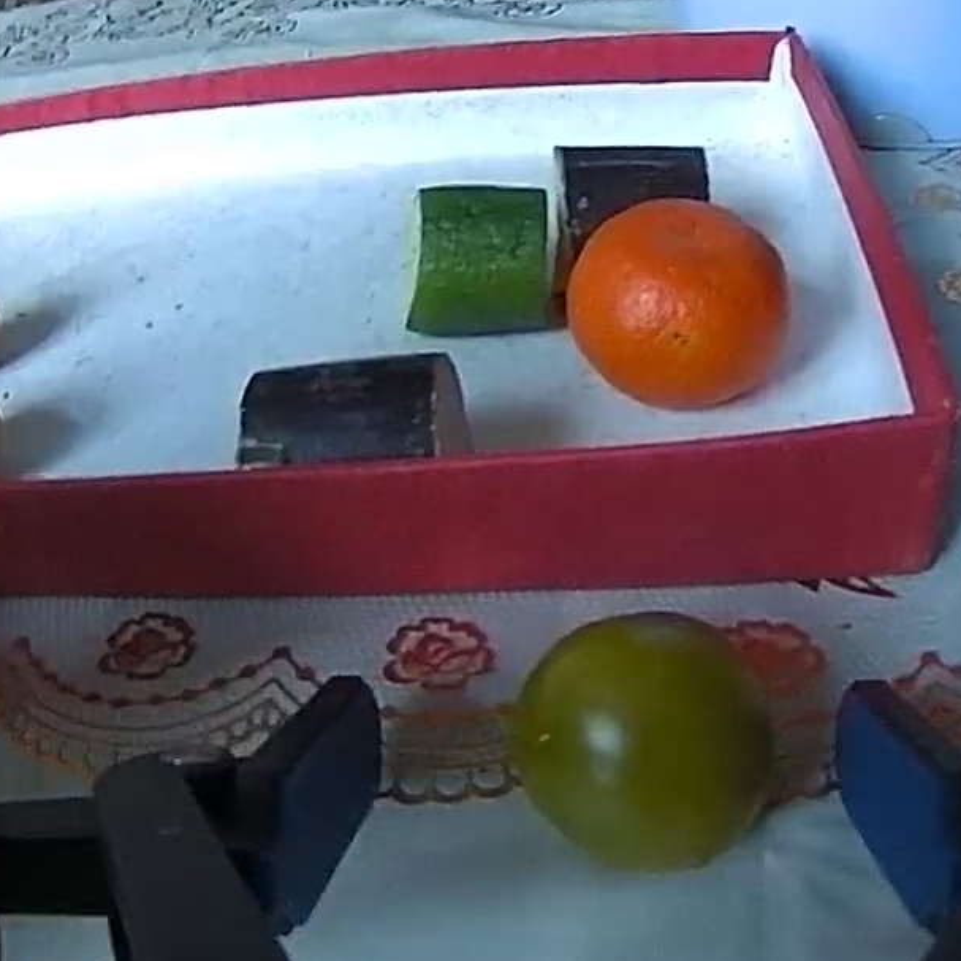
Q: If the robot grabbed at the view's centre and missed the red tray @ x=230, y=529, which way should the next attempt move, left or right?
A. left B. right
A: A
Q: Which half of the frame is the worse place to drop a tool that must not touch the part of the red tray @ x=230, y=529, right or left?
A. left B. right
A: A
